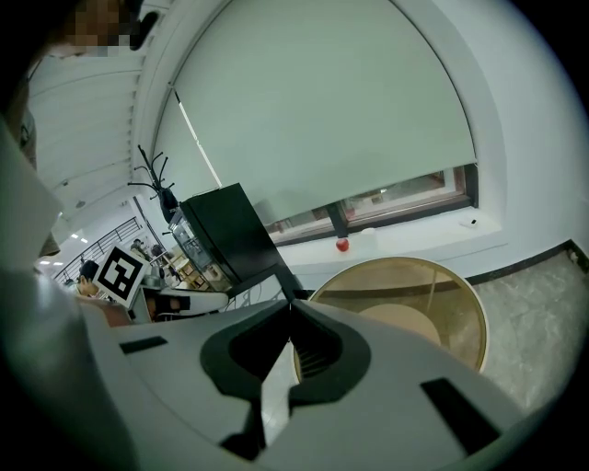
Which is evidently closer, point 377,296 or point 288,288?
point 288,288

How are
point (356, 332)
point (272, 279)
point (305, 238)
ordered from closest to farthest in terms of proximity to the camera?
point (356, 332) → point (272, 279) → point (305, 238)

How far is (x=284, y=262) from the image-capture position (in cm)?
97.4

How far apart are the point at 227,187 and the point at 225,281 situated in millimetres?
510

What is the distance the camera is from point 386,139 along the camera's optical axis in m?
0.509

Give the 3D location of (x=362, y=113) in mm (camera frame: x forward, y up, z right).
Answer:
(493, 554, 316)

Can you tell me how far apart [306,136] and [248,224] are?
0.586 meters

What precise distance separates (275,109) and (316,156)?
373 millimetres

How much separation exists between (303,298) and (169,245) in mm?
3391

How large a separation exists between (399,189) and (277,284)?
1.023 m

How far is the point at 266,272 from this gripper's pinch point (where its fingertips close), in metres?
0.156

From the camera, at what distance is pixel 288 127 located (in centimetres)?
67.2

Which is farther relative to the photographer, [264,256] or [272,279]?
[264,256]

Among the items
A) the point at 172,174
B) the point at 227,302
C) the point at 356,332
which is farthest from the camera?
the point at 172,174

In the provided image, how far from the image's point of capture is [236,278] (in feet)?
2.129

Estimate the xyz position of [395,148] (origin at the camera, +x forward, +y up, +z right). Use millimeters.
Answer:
(510, 393, 473)

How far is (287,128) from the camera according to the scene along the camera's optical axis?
67.6 centimetres

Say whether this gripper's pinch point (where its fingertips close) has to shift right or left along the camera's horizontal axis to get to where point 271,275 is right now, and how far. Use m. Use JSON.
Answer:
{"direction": "left", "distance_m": 0.036}

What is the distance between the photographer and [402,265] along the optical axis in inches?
19.23

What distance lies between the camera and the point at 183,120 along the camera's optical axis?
0.914 metres

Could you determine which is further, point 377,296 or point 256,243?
point 256,243

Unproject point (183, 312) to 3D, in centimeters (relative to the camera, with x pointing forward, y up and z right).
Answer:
(14.6, -11.1, -15.3)

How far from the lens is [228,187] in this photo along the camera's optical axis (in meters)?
0.722

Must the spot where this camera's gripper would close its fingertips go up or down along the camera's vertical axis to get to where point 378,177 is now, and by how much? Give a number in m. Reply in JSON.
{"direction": "up", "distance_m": 0.332}

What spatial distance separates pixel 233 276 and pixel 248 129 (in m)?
0.901

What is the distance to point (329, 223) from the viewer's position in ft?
3.693

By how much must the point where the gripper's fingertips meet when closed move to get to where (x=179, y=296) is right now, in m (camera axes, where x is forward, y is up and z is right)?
(0.041, -0.035, -0.149)
